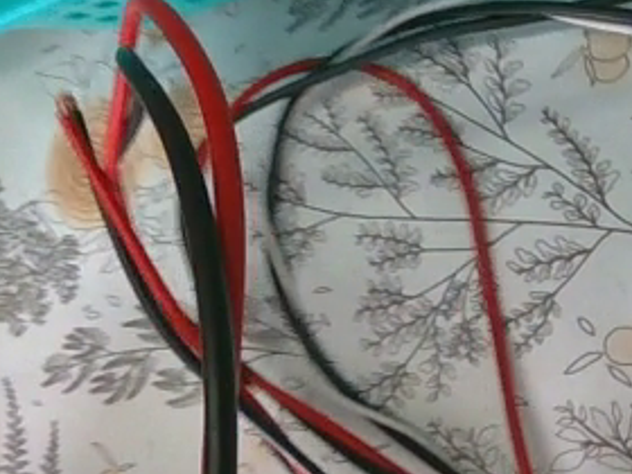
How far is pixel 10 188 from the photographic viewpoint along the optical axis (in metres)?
0.309

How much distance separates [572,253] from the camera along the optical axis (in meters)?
0.213

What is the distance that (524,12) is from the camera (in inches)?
8.71

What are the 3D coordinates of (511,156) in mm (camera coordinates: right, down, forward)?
(47, -19, 222)

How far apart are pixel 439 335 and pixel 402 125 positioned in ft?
0.182

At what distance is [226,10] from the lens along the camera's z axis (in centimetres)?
26.7

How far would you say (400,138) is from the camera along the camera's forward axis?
23.6 cm

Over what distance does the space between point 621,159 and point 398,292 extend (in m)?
0.062

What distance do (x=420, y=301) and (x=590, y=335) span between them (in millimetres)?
42

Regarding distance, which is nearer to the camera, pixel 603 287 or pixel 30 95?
pixel 603 287

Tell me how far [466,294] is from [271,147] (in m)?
0.071

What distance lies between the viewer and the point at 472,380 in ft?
0.726

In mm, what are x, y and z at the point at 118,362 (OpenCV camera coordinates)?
(-63, 40, 276)

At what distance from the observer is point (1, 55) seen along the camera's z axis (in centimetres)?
31.7

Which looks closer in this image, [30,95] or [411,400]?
[411,400]

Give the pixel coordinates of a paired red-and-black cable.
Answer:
[208,310]

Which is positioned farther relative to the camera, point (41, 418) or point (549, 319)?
point (41, 418)

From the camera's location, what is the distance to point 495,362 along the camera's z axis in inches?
8.63
